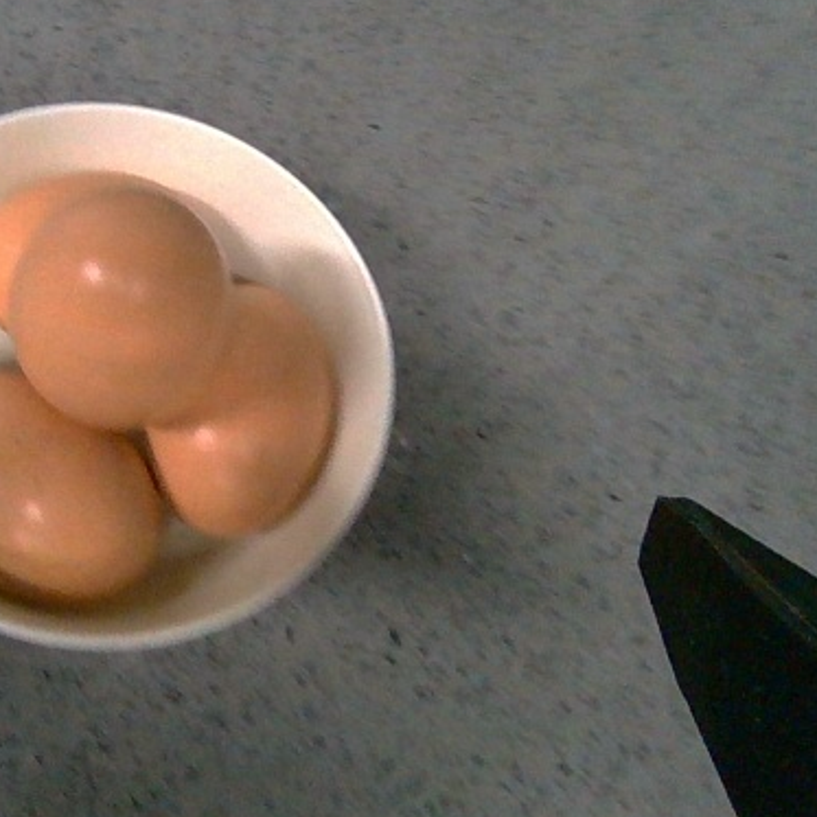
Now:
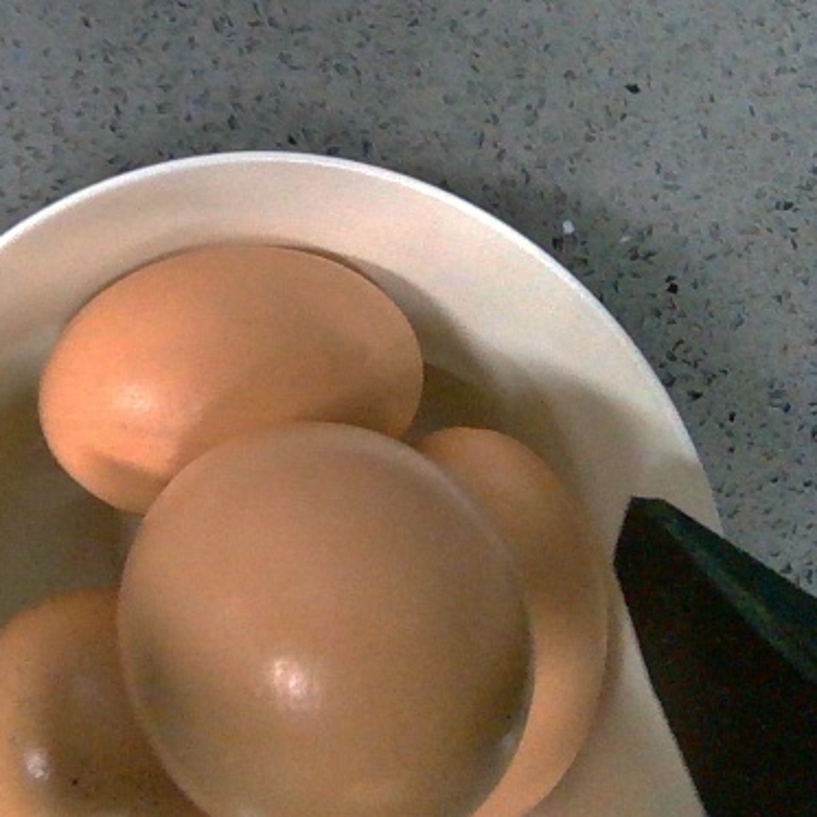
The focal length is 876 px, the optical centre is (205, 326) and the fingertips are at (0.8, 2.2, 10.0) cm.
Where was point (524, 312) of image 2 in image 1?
[270, 207]
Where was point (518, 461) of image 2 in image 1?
[270, 299]
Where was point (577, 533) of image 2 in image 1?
[309, 339]
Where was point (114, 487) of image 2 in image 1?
[1, 298]
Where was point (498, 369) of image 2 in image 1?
[264, 255]
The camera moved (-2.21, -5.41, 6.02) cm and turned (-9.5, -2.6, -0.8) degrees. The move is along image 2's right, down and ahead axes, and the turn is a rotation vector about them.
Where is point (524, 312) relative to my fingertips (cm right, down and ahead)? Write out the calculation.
Match in image 1: (270, 207)
Lens distortion: small
Corrected for the turn = (270, 207) rotated by (9.5, 2.6, 0.8) degrees = (316, 55)
Parallax in y = 55 - 312 = -257 px
Pixels from centre = 55 - 326 = -271 px
Depth = (focal length * move down - pixels from centre * move ahead) / parallax = (876 * (-5.41) - (-271) * 6.02) / (-257) = (-4739.16 - (-1631.42)) / (-257) = -3107.74 / (-257) = 12.1 cm
Right of the camera = (x - centre x) * depth / focal length = (524 - 205) * 12.1 / 876 = 4.4 cm
Down from the camera = (y - centre y) * depth / focal length = (312 - 326) * 12.1 / 876 = -0.2 cm
From the fingertips = (right, down, depth) - fingertips = (4.4, -0.2, 12.1) - (0.8, 2.2, 10.0) = (3.6, -2.4, 2.1) cm
Between the fingers? no
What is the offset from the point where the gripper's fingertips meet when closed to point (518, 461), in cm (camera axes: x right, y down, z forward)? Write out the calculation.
Match in image 1: (270, 299)
Lens distortion: small
Corrected for the turn = (270, 299) rotated by (9.5, 2.6, 0.8) degrees = (313, 152)
Parallax in y = 152 - 461 = -309 px
Pixels from centre = 152 - 326 = -174 px
Depth = (focal length * move down - pixels from centre * move ahead) / parallax = (876 * (-5.41) - (-174) * 6.02) / (-309) = (-4739.16 - (-1047.48)) / (-309) = -3691.68 / (-309) = 11.9 cm
Right of the camera = (x - centre x) * depth / focal length = (518 - 205) * 11.9 / 876 = 4.3 cm
Down from the camera = (y - centre y) * depth / focal length = (461 - 326) * 11.9 / 876 = 1.8 cm
From the fingertips = (right, down, depth) - fingertips = (4.3, 1.8, 11.9) - (0.8, 2.2, 10.0) = (3.5, -0.4, 1.9) cm
Between the fingers? no
